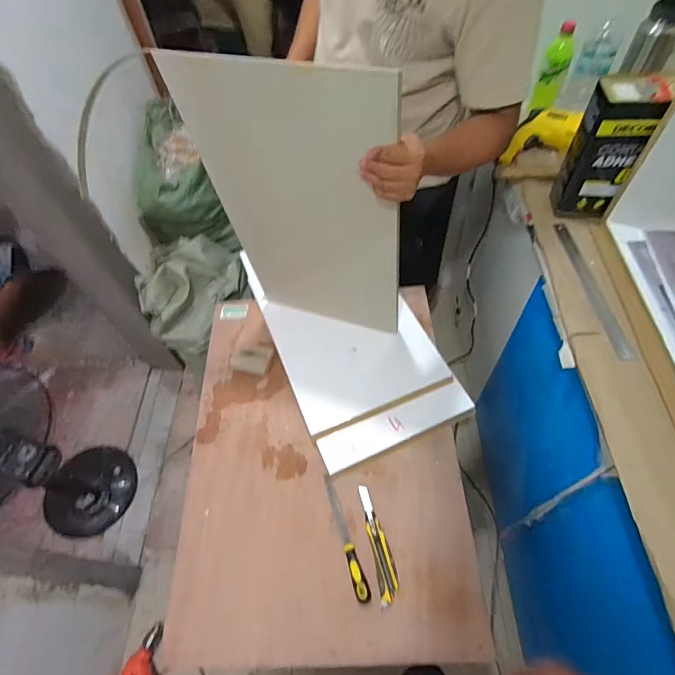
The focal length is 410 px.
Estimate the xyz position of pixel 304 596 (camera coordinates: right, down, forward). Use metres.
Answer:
(-0.064, 0.501, 0.802)

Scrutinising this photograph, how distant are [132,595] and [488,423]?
1.213 m

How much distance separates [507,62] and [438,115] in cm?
19.2

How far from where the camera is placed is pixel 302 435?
0.976m

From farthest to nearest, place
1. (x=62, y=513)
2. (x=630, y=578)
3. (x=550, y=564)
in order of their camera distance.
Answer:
(x=62, y=513) > (x=550, y=564) > (x=630, y=578)

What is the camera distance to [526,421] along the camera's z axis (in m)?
1.029

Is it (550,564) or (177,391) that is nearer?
(550,564)

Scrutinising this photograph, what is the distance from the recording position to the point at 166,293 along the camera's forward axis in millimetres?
1308

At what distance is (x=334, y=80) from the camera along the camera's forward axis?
708 mm

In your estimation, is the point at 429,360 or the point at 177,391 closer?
the point at 429,360

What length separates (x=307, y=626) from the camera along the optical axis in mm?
770

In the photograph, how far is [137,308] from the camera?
1.354m

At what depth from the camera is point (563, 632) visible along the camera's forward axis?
0.913 metres

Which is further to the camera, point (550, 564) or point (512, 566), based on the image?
point (512, 566)

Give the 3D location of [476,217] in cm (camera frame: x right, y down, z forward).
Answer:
(48.4, -41.7, 144.6)

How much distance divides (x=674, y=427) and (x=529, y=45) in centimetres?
63.3

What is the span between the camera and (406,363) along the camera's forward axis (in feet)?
3.335

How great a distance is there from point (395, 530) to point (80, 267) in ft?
3.678

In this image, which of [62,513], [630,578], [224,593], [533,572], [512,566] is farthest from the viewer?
[62,513]

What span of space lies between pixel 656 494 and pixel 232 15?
233.3 centimetres

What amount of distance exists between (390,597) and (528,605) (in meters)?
0.543

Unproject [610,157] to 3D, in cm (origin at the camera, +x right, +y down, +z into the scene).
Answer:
(50.0, -33.0, 76.0)

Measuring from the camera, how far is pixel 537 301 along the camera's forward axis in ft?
3.007
